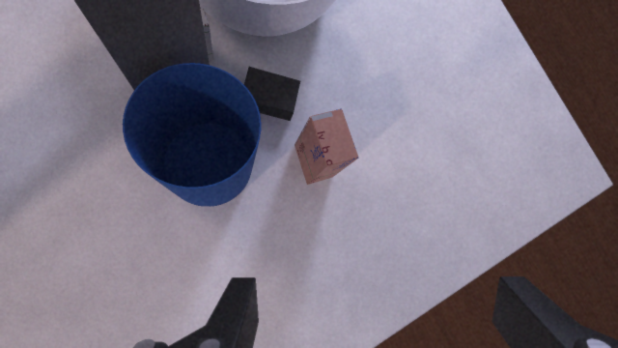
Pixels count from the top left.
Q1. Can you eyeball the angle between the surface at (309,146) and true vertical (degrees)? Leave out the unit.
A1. 0

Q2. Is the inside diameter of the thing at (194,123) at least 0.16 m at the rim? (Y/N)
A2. N

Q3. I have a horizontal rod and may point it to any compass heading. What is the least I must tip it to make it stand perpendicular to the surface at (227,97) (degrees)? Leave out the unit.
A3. 1

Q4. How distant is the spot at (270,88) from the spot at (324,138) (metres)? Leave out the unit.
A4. 0.10

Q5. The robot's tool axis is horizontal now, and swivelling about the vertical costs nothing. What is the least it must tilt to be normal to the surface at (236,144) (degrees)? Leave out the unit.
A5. 90

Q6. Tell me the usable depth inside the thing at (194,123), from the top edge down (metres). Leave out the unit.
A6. 0.11

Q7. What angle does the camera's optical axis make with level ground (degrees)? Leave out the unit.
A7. 73

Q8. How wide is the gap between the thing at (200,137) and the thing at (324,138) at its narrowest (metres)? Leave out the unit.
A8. 0.04

